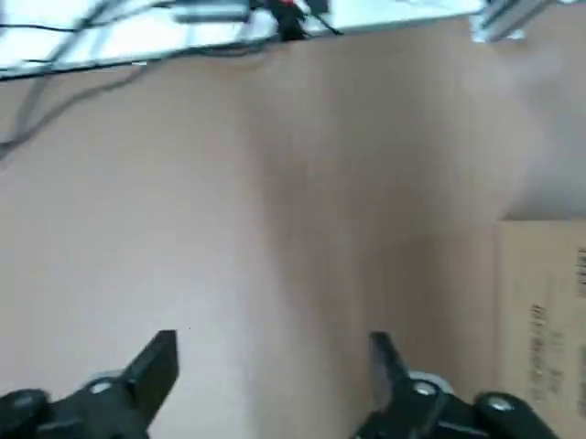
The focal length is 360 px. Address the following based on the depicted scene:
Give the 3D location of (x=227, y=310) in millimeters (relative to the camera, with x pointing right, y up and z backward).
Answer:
(-91, -117, -482)

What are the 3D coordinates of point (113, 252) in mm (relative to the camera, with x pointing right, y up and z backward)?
(-238, -37, -466)

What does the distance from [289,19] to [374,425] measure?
505 millimetres

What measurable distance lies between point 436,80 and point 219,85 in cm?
30.4

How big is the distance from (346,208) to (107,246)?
0.324 metres

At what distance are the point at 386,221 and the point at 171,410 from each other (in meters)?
0.393

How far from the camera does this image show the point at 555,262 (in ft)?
1.414

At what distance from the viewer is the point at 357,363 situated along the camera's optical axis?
0.502 m

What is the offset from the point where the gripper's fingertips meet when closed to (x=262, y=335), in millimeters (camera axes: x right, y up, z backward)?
(-36, -102, -332)

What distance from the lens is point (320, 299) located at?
49.4cm

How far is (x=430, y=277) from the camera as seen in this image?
0.509 metres

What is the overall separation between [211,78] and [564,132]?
0.516 metres

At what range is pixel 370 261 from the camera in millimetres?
500

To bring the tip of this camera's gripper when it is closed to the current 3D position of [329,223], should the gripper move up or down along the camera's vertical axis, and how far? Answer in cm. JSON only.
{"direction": "up", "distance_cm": 5.2}

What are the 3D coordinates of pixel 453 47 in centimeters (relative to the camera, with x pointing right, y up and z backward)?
(22.7, 25.4, -50.3)

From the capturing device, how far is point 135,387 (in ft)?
0.353

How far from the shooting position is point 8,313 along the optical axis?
0.455 m

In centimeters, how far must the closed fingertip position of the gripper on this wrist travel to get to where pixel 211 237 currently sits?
34.0

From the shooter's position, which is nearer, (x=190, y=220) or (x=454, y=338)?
(x=190, y=220)

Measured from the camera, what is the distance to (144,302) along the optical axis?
18.56 inches

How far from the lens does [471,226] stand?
1.682 feet

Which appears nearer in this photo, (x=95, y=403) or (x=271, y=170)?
(x=95, y=403)

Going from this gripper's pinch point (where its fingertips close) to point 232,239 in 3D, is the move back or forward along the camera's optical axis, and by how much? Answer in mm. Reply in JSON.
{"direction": "forward", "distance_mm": 325}

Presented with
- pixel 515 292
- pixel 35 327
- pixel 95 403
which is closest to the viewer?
pixel 95 403

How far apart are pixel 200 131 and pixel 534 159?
0.481 meters

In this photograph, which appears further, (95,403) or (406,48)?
(406,48)

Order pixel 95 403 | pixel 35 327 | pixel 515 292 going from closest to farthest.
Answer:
pixel 95 403 < pixel 35 327 < pixel 515 292
